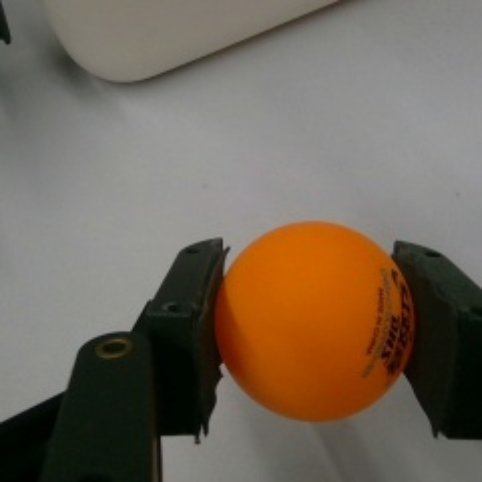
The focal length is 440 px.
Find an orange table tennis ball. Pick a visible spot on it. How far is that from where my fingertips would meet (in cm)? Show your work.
Where the fingertips would meet: at (298, 266), depth ≈ 11.2 cm
Orange table tennis ball: at (314, 308), depth ≈ 7.4 cm
Forward = object depth - fingertip depth = 7.4 - 11.2 = -3.8 cm
Right of the fingertips ≈ 0.0 cm
Down from the fingertips ≈ 0.5 cm
Distance = sqrt(forward^2 + right^2 + down^2) = sqrt((-3.8)^2 + 0.0^2 + 0.5^2) = 3.8 cm
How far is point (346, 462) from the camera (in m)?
0.13
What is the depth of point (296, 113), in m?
0.21
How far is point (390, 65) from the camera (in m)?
0.22
